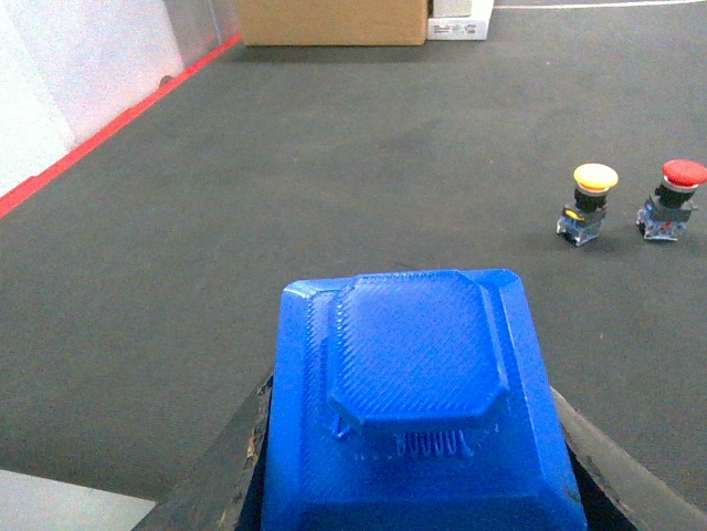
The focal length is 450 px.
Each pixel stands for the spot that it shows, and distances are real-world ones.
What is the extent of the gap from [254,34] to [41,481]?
3.509 feet

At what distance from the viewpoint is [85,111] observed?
81.4cm

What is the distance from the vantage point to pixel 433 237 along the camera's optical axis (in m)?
0.506

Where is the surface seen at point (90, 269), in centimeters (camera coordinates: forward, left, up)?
(51.6, 31.9, 0.9)

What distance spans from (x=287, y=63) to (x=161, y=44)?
0.279 metres

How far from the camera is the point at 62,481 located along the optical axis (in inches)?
13.81

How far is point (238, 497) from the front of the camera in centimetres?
6.0

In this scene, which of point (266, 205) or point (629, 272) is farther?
point (266, 205)

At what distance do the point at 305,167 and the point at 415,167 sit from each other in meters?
0.160

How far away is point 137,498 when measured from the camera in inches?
13.28

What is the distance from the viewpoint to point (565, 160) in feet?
2.012

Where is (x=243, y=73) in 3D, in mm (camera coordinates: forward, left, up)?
(982, 266, 450)

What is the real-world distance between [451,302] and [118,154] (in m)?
0.809

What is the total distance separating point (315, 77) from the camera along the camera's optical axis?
0.932 metres

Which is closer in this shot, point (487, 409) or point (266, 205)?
point (487, 409)

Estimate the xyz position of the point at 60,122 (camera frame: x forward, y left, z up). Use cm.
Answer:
(76.8, 52.7, 26.9)

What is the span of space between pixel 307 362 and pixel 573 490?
44 mm

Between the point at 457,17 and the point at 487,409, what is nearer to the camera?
the point at 487,409

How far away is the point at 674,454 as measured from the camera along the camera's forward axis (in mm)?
313

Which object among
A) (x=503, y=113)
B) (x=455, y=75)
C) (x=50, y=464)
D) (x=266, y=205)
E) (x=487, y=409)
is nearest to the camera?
(x=487, y=409)

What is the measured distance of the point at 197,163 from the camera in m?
0.689

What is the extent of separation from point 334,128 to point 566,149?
36.1 cm

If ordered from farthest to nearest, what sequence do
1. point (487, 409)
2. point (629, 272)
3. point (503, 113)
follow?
point (503, 113) > point (629, 272) > point (487, 409)
